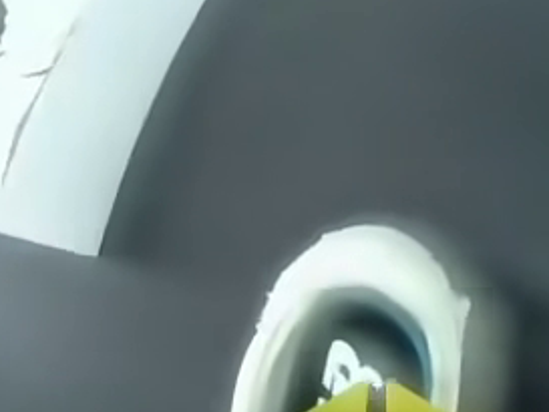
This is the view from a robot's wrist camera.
1. depth of the spot at x=278, y=340
(in centimeters) Roughly is fine.
15 centimeters
2. I want to know how far the spot at x=222, y=234 is from the camera. (in centimeters) Roughly is fine.
25 centimeters
3. From where this photo was taken, how far away is the spot at x=248, y=41 in centimeters? Roughly is fine.
28 centimeters
4. The spot at x=151, y=95 is it farther from camera than the spot at x=471, y=155?
yes
